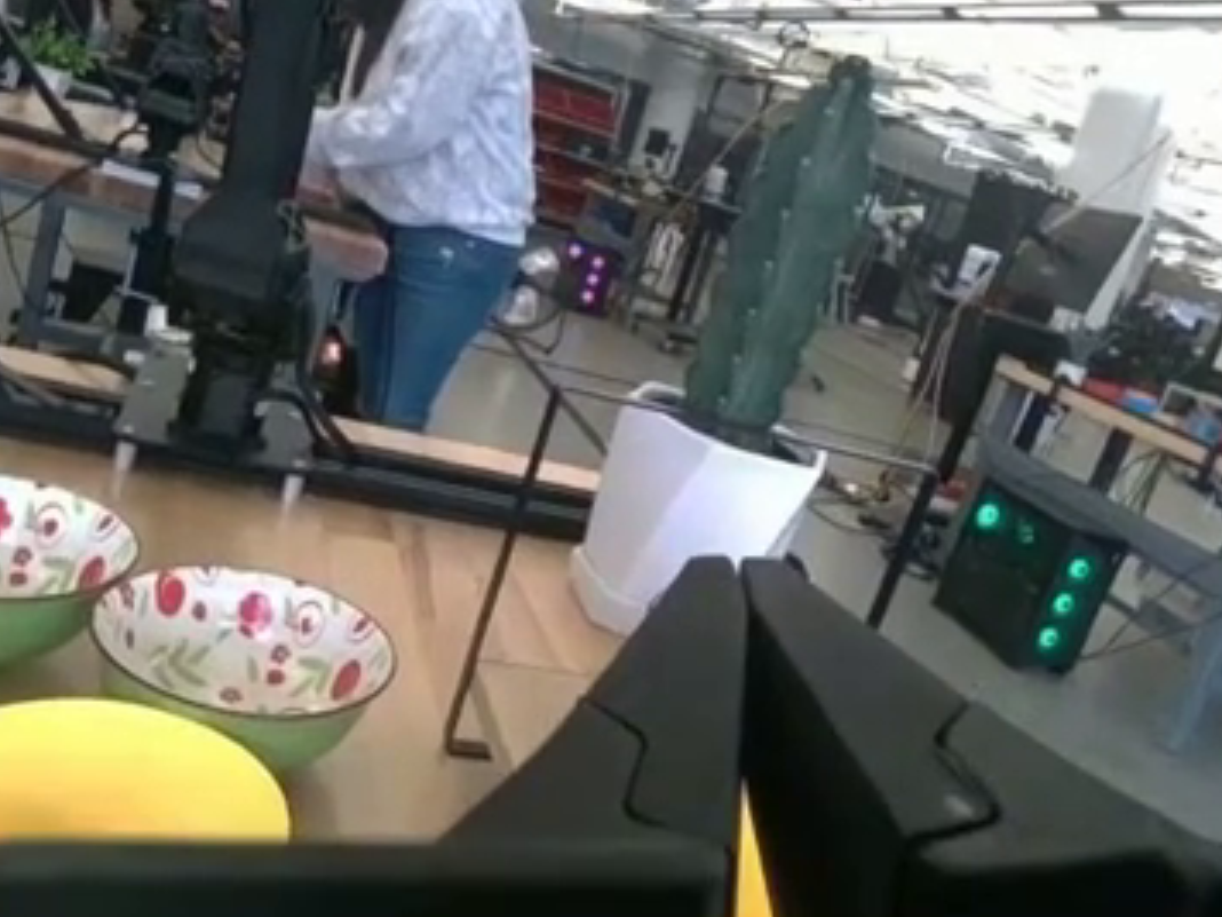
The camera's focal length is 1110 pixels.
Question: How much distance separates the camera from the cactus (meters)?
Answer: About 0.618 metres.

Question: How long does the cactus measure from end to end (meters)?
Answer: About 0.225 metres.

Question: Width of the cactus please. Answer in meters.
Answer: About 0.064 metres.

